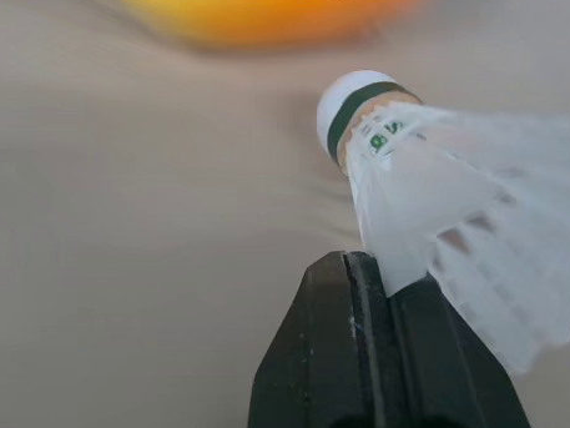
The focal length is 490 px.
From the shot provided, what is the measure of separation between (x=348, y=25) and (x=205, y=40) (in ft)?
0.149

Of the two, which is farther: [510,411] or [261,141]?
[261,141]

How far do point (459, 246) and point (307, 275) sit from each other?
0.167 ft

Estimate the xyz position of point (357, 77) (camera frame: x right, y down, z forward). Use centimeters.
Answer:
(2.0, -3.8, 13.6)

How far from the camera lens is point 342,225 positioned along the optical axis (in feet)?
0.398

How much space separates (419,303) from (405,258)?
0.013m

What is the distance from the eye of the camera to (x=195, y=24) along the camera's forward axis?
139mm

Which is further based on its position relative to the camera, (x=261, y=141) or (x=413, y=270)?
(x=261, y=141)

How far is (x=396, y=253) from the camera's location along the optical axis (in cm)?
8.0

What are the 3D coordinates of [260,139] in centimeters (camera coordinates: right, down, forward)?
(-0.7, -2.1, 14.1)

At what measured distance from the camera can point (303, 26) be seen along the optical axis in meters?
0.146

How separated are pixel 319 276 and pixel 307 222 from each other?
1.85 inches

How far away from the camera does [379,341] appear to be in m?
0.062

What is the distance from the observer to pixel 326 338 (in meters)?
0.063

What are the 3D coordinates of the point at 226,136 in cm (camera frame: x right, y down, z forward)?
(-1.7, -2.2, 14.2)

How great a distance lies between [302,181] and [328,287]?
0.204 ft

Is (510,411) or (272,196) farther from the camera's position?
(272,196)

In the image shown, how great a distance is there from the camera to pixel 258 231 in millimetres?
119

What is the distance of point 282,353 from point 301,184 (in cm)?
7.0

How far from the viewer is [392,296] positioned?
70mm

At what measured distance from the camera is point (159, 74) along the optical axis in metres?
0.159
